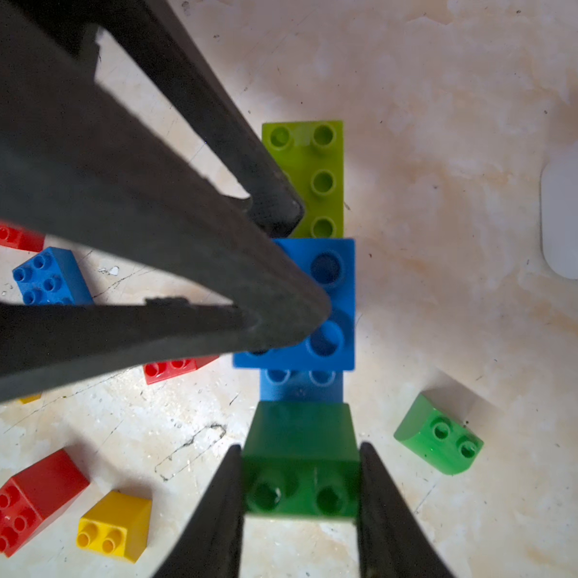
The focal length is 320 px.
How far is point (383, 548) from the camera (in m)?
0.07
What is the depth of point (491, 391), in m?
0.20
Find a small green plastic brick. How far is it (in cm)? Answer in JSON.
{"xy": [302, 462], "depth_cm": 8.5}
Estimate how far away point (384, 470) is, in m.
0.08
